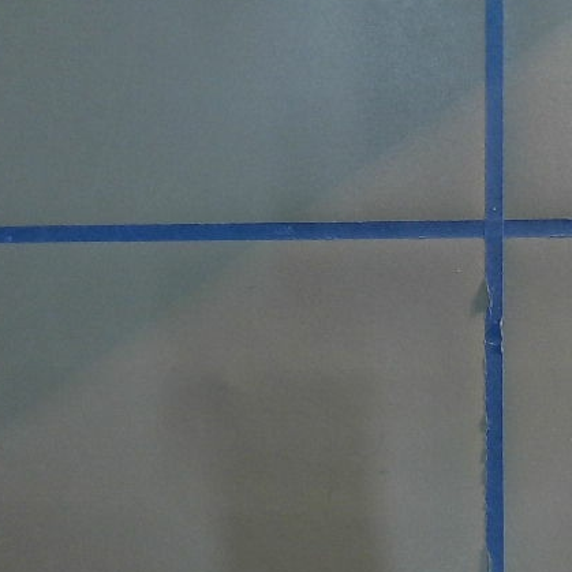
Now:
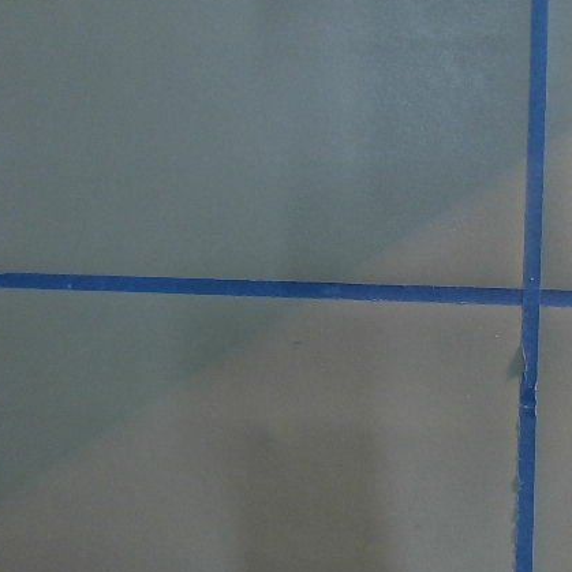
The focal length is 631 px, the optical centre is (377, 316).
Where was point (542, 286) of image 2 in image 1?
[505, 216]
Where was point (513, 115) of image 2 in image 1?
[469, 35]
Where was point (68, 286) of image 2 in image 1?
[11, 238]
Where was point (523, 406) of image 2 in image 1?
[489, 342]
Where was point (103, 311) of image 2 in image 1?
[47, 264]
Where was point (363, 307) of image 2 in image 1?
[318, 247]
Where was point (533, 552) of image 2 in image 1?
[503, 493]
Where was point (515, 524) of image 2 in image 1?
[484, 466]
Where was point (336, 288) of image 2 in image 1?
[289, 228]
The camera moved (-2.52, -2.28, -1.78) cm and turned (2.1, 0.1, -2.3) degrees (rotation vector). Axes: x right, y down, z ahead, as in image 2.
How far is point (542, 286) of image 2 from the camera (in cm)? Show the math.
Match in image 1: (505, 216)
Lens distortion: small
Corrected for the turn = (505, 216) rotated by (-2.1, -0.1, 2.3) degrees = (507, 245)
Disparity in y = 245 - 286 = -41 px
Pixels from centre = 245 - 316 = -71 px
Depth = (focal length * move down - pixels from centre * move ahead) / disparity = (631 * (-2.28) - (-71) * (-1.78)) / (-41) = (-1438.68 - 126.38) / (-41) = -1565.06 / (-41) = 38.2 cm
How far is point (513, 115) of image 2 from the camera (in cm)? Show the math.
Match in image 1: (469, 35)
Lens distortion: small
Corrected for the turn = (469, 35) rotated by (-2.1, -0.1, 2.3) degrees = (477, 66)
Disparity in y = 66 - 115 = -49 px
Pixels from centre = 66 - 316 = -250 px
Depth = (focal length * move down - pixels from centre * move ahead) / disparity = (631 * (-2.28) - (-250) * (-1.78)) / (-49) = (-1438.68 - 445) / (-49) = -1883.68 / (-49) = 38.4 cm
